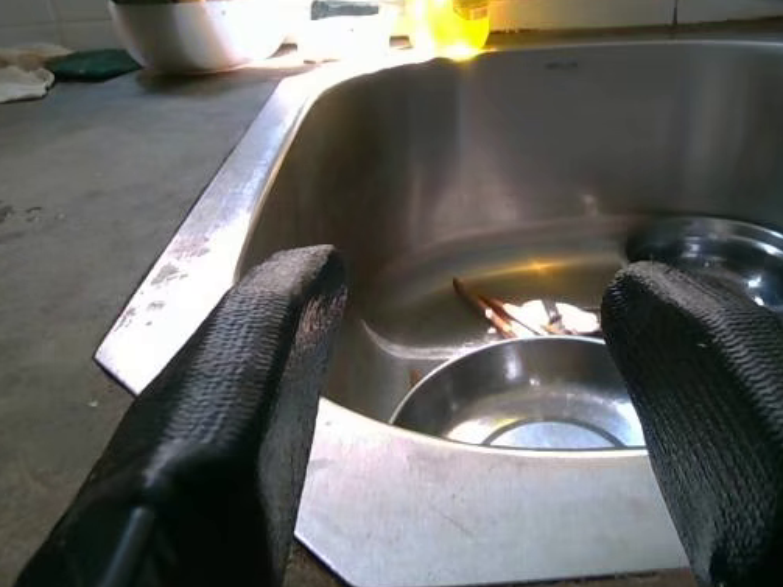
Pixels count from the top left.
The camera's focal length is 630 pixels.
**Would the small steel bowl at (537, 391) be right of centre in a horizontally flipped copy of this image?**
No

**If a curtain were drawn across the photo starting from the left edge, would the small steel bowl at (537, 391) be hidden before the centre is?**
No

